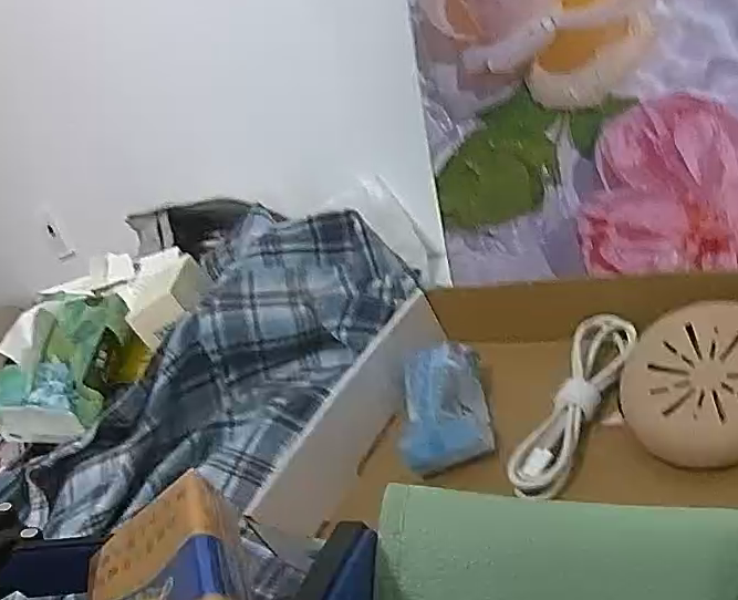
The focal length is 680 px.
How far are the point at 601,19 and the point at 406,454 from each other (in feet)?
0.878

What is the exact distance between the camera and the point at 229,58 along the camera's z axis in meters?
0.652

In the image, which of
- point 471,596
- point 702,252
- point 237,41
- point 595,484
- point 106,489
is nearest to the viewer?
point 471,596

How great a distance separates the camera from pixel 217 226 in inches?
27.46

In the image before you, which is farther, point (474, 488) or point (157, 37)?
point (157, 37)

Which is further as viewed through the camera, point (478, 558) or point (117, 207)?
point (117, 207)

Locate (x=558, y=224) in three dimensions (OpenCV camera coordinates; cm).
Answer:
(11.8, -4.9, 41.5)

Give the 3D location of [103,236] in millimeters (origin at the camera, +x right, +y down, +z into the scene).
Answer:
(-414, -100, 989)

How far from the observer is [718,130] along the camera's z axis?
32.7 centimetres

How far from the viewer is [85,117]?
0.864 meters

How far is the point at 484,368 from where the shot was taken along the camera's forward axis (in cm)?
37.9

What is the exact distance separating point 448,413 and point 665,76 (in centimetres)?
22.1

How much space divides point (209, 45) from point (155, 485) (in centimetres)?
44.4

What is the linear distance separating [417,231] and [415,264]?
0.051 m

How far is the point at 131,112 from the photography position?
0.795 m

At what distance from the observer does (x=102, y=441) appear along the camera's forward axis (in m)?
0.495

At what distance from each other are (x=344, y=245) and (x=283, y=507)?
10.95 inches

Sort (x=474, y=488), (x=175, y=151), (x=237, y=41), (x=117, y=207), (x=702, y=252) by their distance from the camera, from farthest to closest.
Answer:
(x=117, y=207)
(x=175, y=151)
(x=237, y=41)
(x=702, y=252)
(x=474, y=488)

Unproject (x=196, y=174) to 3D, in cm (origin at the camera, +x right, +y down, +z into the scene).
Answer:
(-20.7, -14.5, 77.3)

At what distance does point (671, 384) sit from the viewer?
0.882ft

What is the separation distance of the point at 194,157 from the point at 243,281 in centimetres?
30.9

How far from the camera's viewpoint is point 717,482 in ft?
0.788
